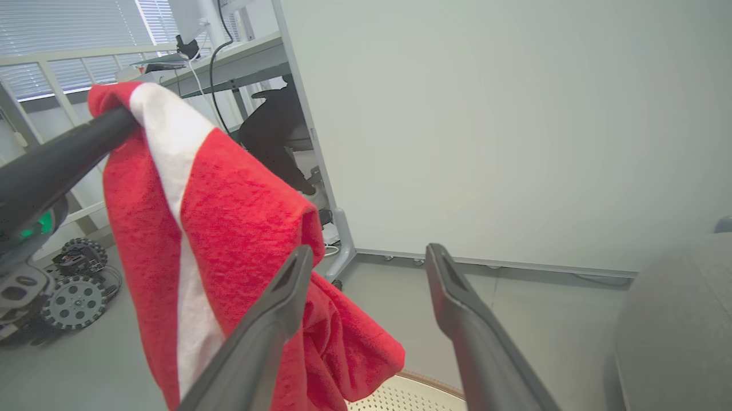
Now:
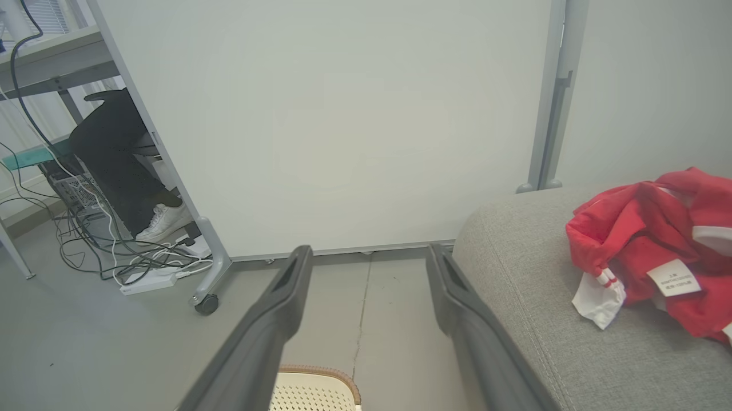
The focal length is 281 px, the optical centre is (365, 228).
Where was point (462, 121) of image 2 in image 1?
[658, 128]
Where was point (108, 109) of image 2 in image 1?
[270, 106]
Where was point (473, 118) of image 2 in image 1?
[675, 124]
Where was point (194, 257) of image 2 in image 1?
[323, 242]
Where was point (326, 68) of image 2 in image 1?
[490, 64]
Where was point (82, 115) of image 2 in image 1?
[248, 111]
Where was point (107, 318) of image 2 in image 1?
hidden
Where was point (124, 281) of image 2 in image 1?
hidden
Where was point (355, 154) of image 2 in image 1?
[506, 159]
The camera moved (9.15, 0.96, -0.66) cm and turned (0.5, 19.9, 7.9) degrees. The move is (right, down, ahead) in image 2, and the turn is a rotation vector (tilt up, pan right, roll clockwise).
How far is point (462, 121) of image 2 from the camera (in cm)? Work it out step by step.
In image 1: (658, 128)
Lens distortion: too large to triangulate
Estimated depth ≈ 69.4 cm
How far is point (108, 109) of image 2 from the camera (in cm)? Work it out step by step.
In image 1: (270, 106)
Lens distortion: too large to triangulate
Estimated depth ≈ 120.9 cm
